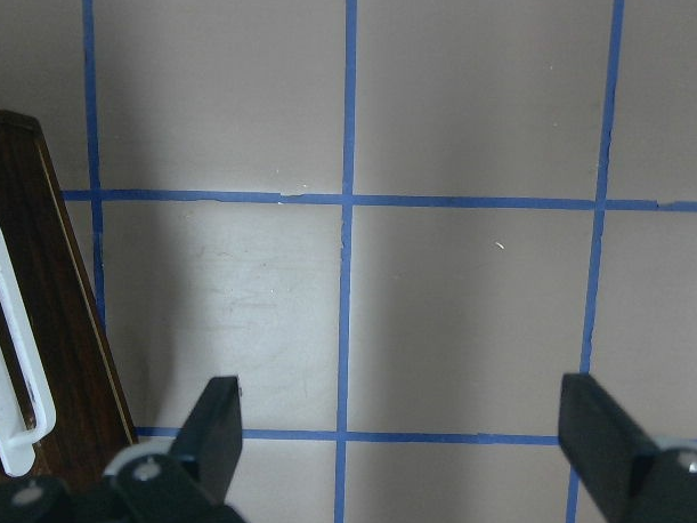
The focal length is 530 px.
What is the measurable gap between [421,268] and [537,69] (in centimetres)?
20.8

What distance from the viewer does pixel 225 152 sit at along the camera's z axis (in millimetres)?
493

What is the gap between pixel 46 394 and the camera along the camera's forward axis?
0.366 m

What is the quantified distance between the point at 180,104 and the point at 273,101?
84mm

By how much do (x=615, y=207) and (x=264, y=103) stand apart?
338mm

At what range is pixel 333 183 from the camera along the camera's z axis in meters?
0.495

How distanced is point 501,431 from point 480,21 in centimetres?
38.8

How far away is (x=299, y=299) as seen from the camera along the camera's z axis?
0.512m

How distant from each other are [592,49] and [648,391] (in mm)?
330

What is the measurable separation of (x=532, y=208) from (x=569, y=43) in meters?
0.149

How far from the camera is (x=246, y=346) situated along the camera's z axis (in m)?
0.521

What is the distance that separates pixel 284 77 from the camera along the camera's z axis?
481 mm

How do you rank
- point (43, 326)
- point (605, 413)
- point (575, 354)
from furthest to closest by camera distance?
point (575, 354) > point (43, 326) > point (605, 413)

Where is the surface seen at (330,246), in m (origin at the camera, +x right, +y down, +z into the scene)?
(-0.017, -0.014, 0.504)

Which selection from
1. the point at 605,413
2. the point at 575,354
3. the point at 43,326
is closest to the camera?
the point at 605,413

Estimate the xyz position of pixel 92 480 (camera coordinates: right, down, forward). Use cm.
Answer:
(-21.2, 18.2, 44.7)

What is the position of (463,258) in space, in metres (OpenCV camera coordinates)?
(0.109, -0.003, 0.502)

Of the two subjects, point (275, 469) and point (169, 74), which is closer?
point (169, 74)

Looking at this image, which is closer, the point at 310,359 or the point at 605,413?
the point at 605,413

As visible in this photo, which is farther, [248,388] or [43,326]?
[248,388]

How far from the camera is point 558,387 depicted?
20.48 inches

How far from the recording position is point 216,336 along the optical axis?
520 millimetres

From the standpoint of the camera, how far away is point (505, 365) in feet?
1.699
